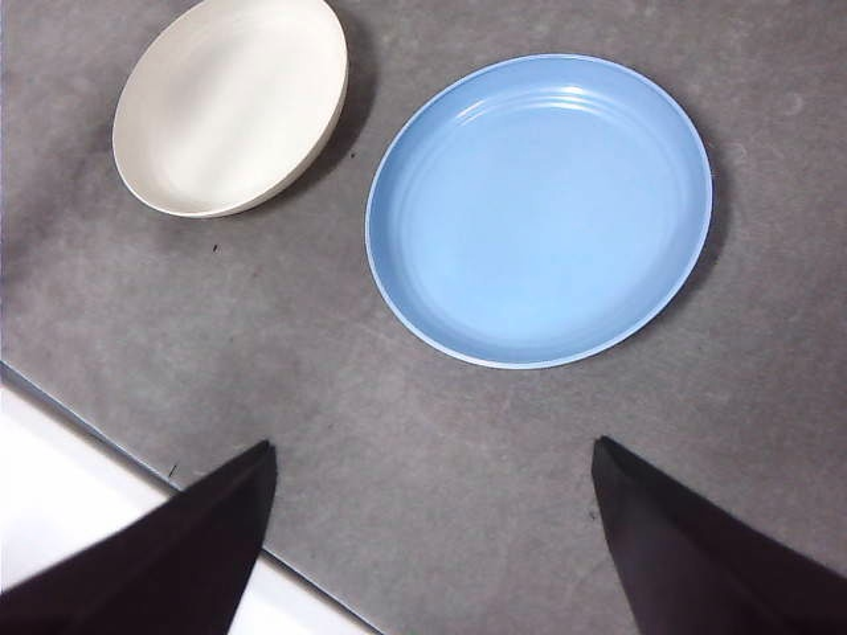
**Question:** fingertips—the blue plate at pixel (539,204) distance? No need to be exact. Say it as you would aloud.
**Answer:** Two hundred seventy-five millimetres.

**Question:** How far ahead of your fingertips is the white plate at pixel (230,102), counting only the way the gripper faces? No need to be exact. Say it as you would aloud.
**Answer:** Three hundred ninety-nine millimetres.

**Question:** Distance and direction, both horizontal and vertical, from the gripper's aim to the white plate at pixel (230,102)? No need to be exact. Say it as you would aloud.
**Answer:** One hundred sixty millimetres left, fifty-eight millimetres up.

